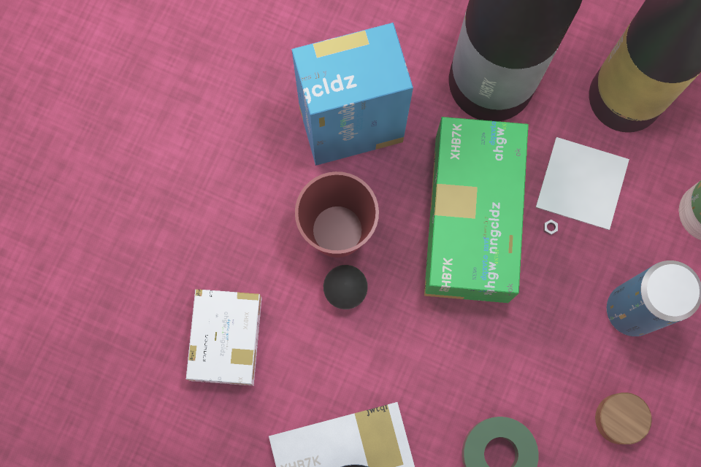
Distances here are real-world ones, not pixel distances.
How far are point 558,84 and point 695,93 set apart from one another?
5.47 inches

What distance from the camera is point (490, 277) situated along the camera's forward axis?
39.17 inches

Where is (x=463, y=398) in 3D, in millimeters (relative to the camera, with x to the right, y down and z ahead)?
(108, 159, 1041)

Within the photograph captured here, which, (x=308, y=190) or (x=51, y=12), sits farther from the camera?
(x=51, y=12)

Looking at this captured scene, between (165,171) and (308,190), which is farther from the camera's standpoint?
(165,171)

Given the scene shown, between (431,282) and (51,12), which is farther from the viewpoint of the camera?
(51,12)

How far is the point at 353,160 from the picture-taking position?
3.564 feet

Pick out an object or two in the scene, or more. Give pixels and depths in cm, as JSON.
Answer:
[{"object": "ball", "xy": [345, 287], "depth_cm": 101.8}, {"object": "cup", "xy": [336, 213], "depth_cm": 107.2}]

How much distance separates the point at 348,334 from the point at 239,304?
0.111 m

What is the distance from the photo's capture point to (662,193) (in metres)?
1.081

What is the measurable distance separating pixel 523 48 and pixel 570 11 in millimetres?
52

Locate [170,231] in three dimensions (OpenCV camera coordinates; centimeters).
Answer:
(-17.8, -0.2, 107.1)

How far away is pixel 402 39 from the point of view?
1.112 metres

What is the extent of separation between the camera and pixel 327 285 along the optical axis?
1027 millimetres

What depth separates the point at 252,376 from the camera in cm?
101.8

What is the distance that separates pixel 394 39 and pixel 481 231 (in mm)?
198

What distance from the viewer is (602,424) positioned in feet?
3.325

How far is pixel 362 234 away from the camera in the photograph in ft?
3.464
